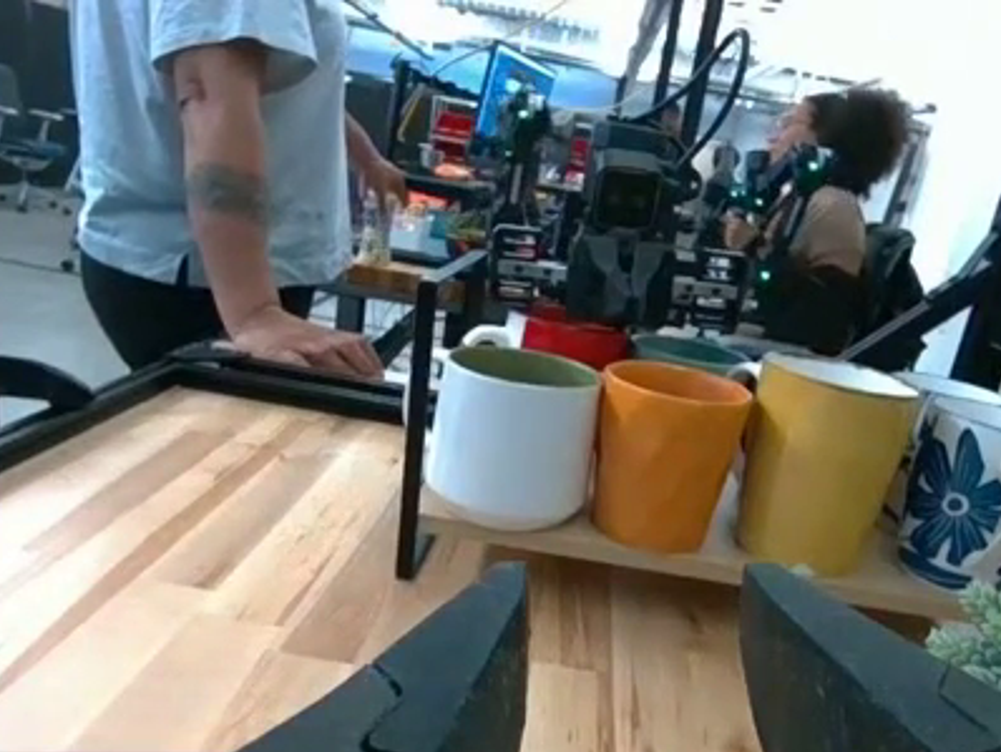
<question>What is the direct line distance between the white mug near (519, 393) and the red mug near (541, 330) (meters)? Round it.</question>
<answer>Around 0.11m</answer>
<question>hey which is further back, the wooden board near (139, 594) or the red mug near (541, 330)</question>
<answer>The red mug</answer>
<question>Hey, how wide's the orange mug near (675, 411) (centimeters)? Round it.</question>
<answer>Around 8cm</answer>
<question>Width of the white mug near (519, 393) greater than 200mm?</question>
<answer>No</answer>
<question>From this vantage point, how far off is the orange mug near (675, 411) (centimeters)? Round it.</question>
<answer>Around 45cm</answer>
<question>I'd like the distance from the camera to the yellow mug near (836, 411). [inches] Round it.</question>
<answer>Around 18in</answer>
